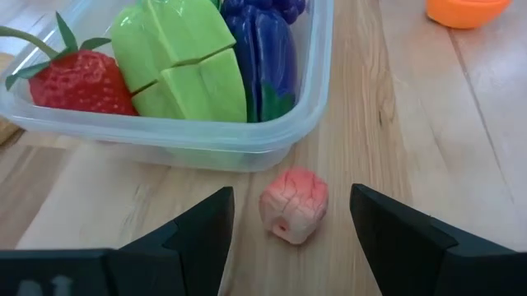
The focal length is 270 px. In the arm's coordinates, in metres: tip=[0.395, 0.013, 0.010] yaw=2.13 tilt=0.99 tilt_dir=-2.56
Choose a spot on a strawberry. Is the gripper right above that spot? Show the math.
Strawberry: pixel (78, 82)
Where the gripper would land: (290, 197)
Error right in the picture ≈ -0.076 m
Error up in the picture ≈ 0.026 m
Picture right, in the arm's axes = (cos(yaw), sin(yaw)) = (cos(2.13), sin(2.13)) = (-0.531, 0.848)
Picture up, in the arm's axes = (-sin(yaw), cos(yaw)) = (-0.848, -0.531)
Move = error right · picture right + error up · picture up = -0.076 · (-0.531, 0.848) + 0.026 · (-0.848, -0.531) = (0.018, -0.078) m
New position = tip + move = (0.395, 0.013) + (0.018, -0.078) = (0.413, -0.065) m
Length of the move = √(0.018² + (-0.078)²) = 0.080 m
Lined up (within 0.02 m)? 0.080 ≥ 0.02, so no
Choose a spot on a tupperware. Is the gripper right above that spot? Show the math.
Tupperware: pixel (248, 140)
Where the gripper would land: (290, 197)
Error right in the picture ≈ -0.015 m
Error up in the picture ≈ 0.001 m
Picture right, in the arm's axes = (cos(yaw), sin(yaw)) = (cos(2.13), sin(2.13)) = (-0.531, 0.848)
Picture up, in the arm's axes = (-sin(yaw), cos(yaw)) = (-0.848, -0.531)
Move = error right · picture right + error up · picture up = -0.015 · (-0.531, 0.848) + 0.001 · (-0.848, -0.531) = (0.007, -0.013) m
New position = tip + move = (0.395, 0.013) + (0.007, -0.013) = (0.402, 0.000) m
Length of the move = √(0.007² + (-0.013)²) = 0.015 m
Lined up (within 0.02 m)? 0.015 < 0.02, so yes
